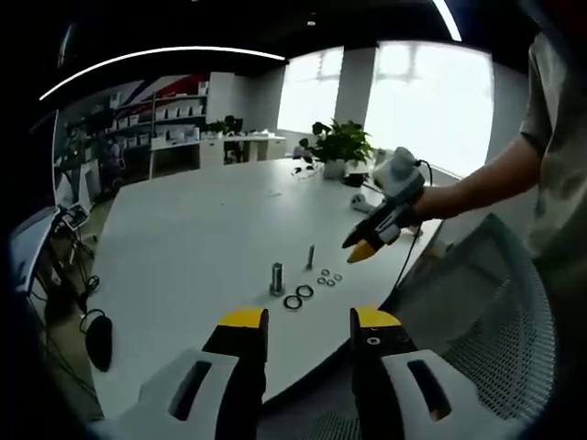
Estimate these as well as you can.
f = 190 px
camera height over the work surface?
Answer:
The lens's height over the work surface is 29.8 centimeters.
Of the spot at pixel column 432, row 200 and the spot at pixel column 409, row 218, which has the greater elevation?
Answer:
Of the spot at pixel column 432, row 200 and the spot at pixel column 409, row 218, the spot at pixel column 432, row 200 is higher.
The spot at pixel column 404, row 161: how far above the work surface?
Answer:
Measured up from the work surface, the spot at pixel column 404, row 161 is at 27.3 centimeters.
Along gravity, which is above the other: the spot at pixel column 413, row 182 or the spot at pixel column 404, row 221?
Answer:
Of the spot at pixel column 413, row 182 and the spot at pixel column 404, row 221, the spot at pixel column 413, row 182 is higher.
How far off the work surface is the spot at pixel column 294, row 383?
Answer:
Measured up from the work surface, the spot at pixel column 294, row 383 is at 0.0 centimeters.
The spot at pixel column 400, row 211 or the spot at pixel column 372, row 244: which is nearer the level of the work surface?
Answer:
Of the spot at pixel column 400, row 211 and the spot at pixel column 372, row 244, the spot at pixel column 372, row 244 is lower.
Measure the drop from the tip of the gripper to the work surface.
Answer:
The tool tip's height over the work surface is 19.4 centimeters.
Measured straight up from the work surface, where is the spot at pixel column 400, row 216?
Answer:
Relative to the work surface, the height of the spot at pixel column 400, row 216 is 19.0 centimeters.
